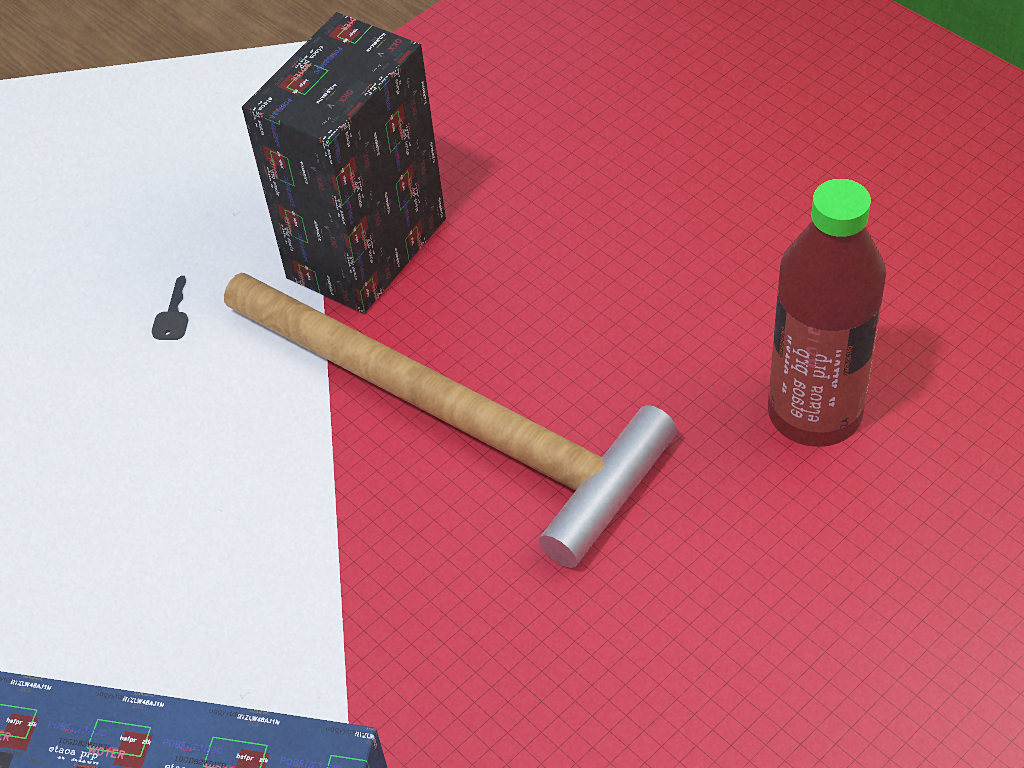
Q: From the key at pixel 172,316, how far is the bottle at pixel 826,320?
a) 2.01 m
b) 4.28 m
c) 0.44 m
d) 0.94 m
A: c
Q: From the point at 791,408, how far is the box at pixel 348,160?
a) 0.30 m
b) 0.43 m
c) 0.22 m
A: a
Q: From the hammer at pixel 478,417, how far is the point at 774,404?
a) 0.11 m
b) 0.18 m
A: b
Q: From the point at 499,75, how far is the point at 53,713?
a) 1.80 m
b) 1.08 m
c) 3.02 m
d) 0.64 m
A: d
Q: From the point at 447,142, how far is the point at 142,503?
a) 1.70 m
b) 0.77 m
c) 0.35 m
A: c
